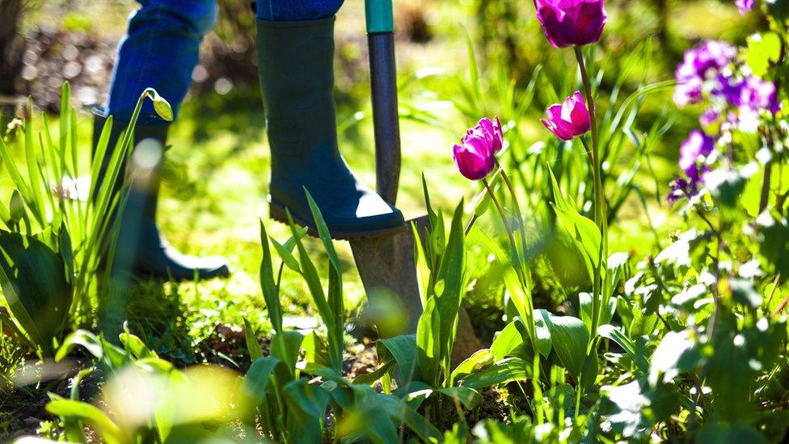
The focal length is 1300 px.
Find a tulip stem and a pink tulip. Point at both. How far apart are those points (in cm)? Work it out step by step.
Tulip stem: pixel (598, 194), depth ≈ 169.3 cm
Pink tulip: pixel (479, 149), depth ≈ 163.3 cm
Gap across the image ≈ 16.8 cm
Depth gap = 169.3 − 163.3 = 6.0 cm
Straight-line distance = √(gap across the image² + depth gap²) = √(16.8² + 6.0²) = 17.8 cm
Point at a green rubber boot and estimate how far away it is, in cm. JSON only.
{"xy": [312, 133], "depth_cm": 212.6}
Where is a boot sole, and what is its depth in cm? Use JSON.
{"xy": [335, 234], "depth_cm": 201.8}
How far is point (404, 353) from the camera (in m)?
1.751
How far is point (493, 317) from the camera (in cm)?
218.3
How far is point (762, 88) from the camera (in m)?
1.703
